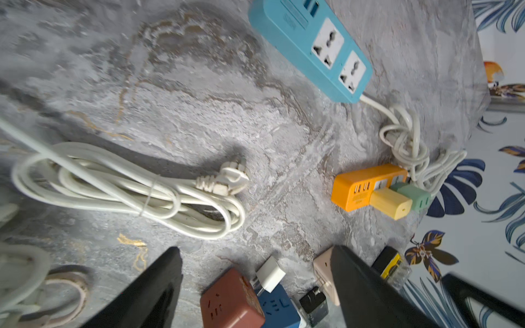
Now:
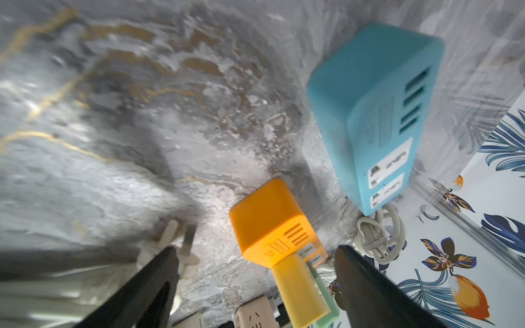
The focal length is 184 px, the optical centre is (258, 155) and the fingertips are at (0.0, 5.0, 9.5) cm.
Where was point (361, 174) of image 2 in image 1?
[306, 52]
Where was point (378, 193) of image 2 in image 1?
[343, 74]
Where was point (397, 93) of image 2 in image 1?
out of view
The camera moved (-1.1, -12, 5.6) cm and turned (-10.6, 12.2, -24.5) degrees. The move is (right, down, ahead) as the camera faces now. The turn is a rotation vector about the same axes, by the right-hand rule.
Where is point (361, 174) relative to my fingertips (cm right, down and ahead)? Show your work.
In image 1: (306, 52)
Lens distortion: small
With the camera's turn undone = (306, 52) rotated by (10.6, -12.2, 24.5) degrees = (317, 35)
Parallax in y = 35 − 174 = -139 px
Pixels from centre = 35 − 155 = -120 px
Depth = (focal length × move down − pixels from centre × move ahead) ÷ parallax = (184 × (-12) − (-120) × 5.6) ÷ (-139) = (-2208 − (-672)) ÷ (-139) = -1536 ÷ (-139) = 11.1 cm
Right of the camera = (x − centre x) × depth ÷ focal length = (361 − 258) × 11.1 ÷ 184 = 6.2 cm
Down from the camera = (y − centre y) × depth ÷ focal length = (174 − 155) × 11.1 ÷ 184 = 1.1 cm
Offset = (right, down, depth) − fingertips = (6.2, 1.1, 11.1) − (0.0, 5.0, 9.5) = (6.2, -3.9, 1.6) cm
Between the fingers? no
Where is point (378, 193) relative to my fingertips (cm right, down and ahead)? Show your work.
In image 1: (343, 74)
Lens distortion: small
With the camera's turn undone = (343, 74) rotated by (10.6, -12.2, 24.5) degrees = (337, 76)
Parallax in y = 76 − 193 = -117 px
Pixels from centre = 76 − 155 = -79 px
Depth = (focal length × move down − pixels from centre × move ahead) ÷ parallax = (184 × (-12) − (-79) × 5.6) ÷ (-117) = (-2208 − (-442.4)) ÷ (-117) = -1765.6 ÷ (-117) = 15.1 cm
Right of the camera ≈ 9.8 cm
Down from the camera ≈ 2.9 cm
Offset = (right, down, depth) − fingertips = (9.8, 2.9, 15.1) − (0.0, 5.0, 9.5) = (9.8, -2.1, 5.6) cm
Between the fingers? no
